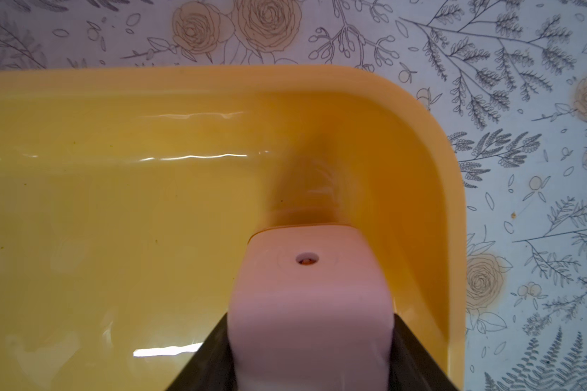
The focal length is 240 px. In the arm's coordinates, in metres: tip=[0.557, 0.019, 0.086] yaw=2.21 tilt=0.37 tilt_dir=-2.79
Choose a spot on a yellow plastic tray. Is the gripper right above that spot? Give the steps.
Yellow plastic tray: pixel (128, 166)
Where the gripper would land: (297, 262)
Gap right in the image ≈ -0.100 m
Gap up in the image ≈ 0.060 m
Image right, in the arm's axes = (cos(yaw), sin(yaw)) = (cos(2.21), sin(2.21)) = (-0.597, 0.803)
Image up, in the arm's axes = (-sin(yaw), cos(yaw)) = (-0.803, -0.597)
Move = gap right × image right + gap up × image up = -0.100 × (-0.597, 0.803) + 0.060 × (-0.803, -0.597) = (0.012, -0.116) m
Goal = tip + move = (0.557, 0.019) + (0.012, -0.116) = (0.569, -0.097) m
Distance to move = √(0.012² + (-0.116)²) = 0.117 m
Lined up (within 0.02 m)? 0.117 ≥ 0.02, so no
